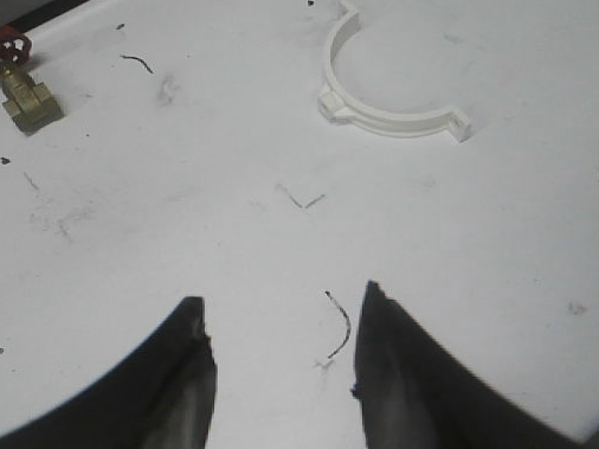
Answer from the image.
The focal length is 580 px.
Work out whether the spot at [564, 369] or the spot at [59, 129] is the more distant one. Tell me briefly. The spot at [59, 129] is further.
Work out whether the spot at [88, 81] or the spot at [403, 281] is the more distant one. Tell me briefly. The spot at [88, 81] is further.
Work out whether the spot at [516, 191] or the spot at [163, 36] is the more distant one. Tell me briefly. The spot at [163, 36] is further.
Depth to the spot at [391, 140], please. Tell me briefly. 41.6 cm.
